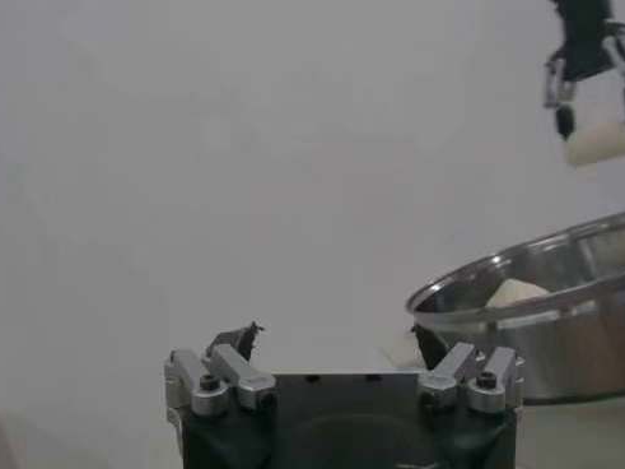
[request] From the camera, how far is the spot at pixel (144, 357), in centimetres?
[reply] 64.9
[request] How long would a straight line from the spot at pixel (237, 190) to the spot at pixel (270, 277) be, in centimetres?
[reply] 15.0
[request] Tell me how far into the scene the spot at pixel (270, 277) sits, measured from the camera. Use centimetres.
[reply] 68.5
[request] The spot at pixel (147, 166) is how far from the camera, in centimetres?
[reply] 65.8
